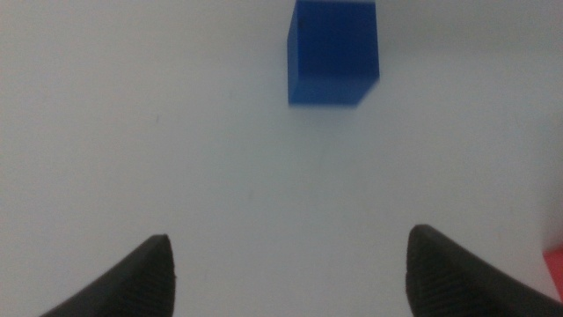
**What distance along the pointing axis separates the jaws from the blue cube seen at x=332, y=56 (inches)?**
6 inches.

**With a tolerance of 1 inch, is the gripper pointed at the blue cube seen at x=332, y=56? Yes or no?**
No.

